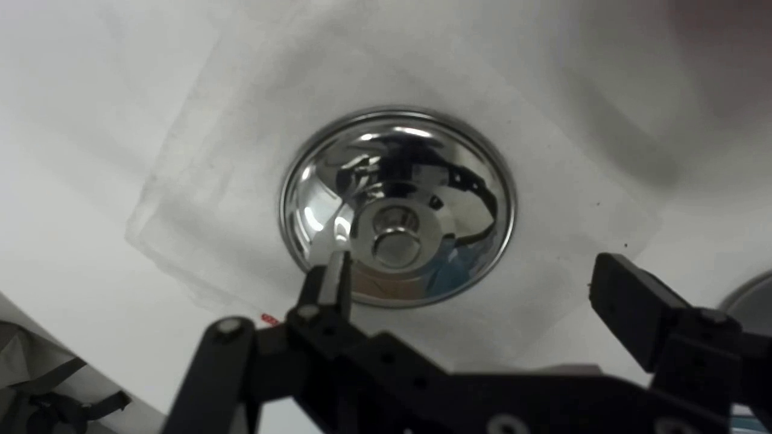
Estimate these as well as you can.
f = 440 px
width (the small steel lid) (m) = 0.092
